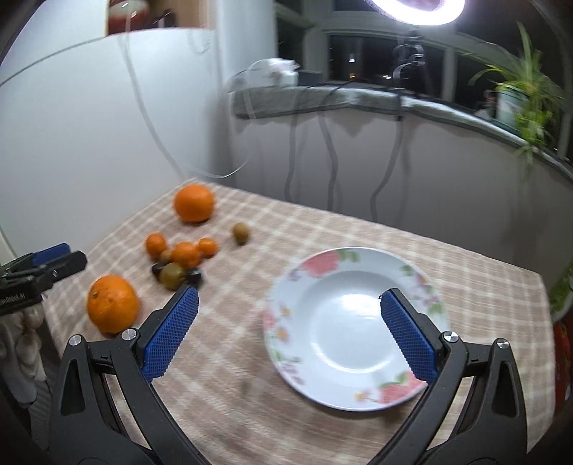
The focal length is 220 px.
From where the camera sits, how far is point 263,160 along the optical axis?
1.939ft

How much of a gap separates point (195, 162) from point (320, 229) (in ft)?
1.279

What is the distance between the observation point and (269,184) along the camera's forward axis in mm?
629

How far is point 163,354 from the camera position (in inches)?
2.61

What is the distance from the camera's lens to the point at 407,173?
0.426 m

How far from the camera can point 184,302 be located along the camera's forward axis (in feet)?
0.301

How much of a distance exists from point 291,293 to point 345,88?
1.354 feet

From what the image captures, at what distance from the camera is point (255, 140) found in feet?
1.850

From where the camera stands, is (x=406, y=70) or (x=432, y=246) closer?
(x=432, y=246)

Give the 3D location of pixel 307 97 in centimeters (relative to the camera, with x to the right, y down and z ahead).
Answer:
(4.3, -28.3, 42.7)

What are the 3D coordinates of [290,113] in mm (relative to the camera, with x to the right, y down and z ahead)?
(7, -261, 467)

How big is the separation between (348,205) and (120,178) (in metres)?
0.535

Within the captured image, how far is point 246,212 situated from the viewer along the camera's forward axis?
1.225ft

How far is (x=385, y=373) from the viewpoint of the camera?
0.149 m

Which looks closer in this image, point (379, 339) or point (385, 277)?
point (379, 339)

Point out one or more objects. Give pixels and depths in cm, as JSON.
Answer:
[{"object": "flowered plate", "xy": [322, 265], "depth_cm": 24.1}]

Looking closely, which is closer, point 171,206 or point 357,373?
point 357,373

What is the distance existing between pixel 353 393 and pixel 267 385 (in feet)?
0.247
